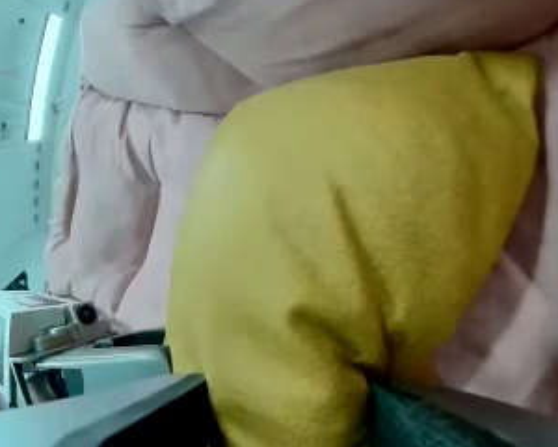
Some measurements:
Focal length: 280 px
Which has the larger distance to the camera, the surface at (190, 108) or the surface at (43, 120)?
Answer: surface at (43, 120)
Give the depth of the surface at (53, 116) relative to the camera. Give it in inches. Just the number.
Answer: 105
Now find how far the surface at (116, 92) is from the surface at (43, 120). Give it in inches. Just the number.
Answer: 125
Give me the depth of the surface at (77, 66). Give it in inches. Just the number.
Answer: 119
